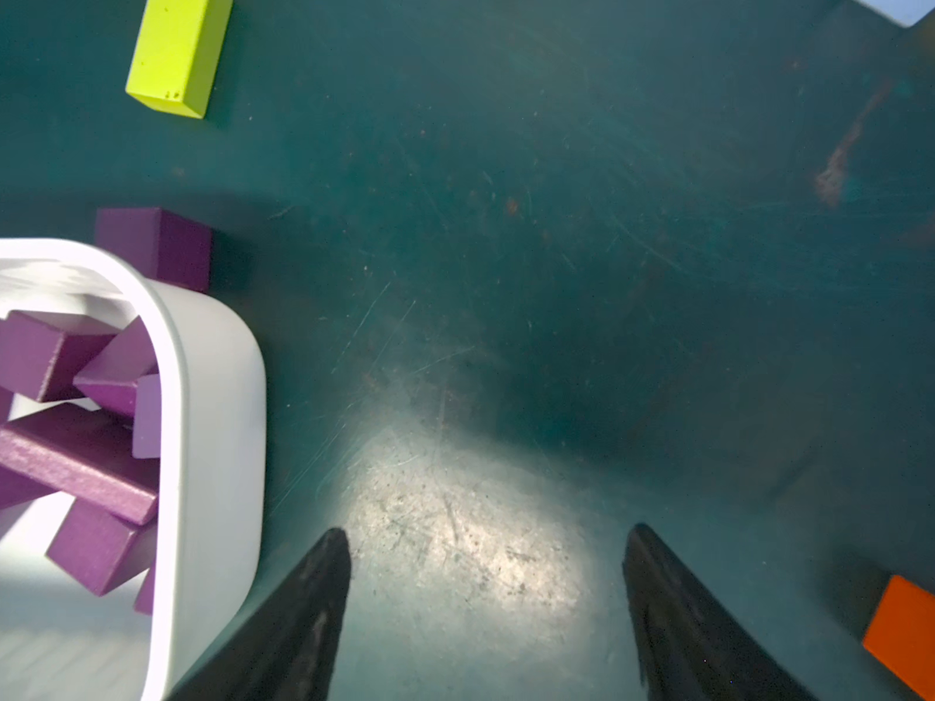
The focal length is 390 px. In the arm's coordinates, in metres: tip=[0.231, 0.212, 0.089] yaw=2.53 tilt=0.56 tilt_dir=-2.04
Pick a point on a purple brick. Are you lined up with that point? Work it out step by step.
Purple brick: at (66, 446)
Going straight down, the gripper lands at: (494, 476)
Gap right in the image ≈ -0.166 m
Gap up in the image ≈ 0.013 m
Image right, in the arm's axes = (cos(yaw), sin(yaw)) = (cos(2.53), sin(2.53)) = (-0.819, 0.574)
Image up, in the arm's axes = (-sin(yaw), cos(yaw)) = (-0.574, -0.819)
Move = gap right × image right + gap up × image up = -0.166 × (-0.819, 0.574) + 0.013 × (-0.574, -0.819) = (0.128, -0.106) m
Goal = tip + move = (0.231, 0.212) + (0.128, -0.106) = (0.359, 0.106) m
Distance to move = √(0.128² + (-0.106)²) = 0.166 m
Lined up (within 0.02 m)? 0.166 ≥ 0.02, so no
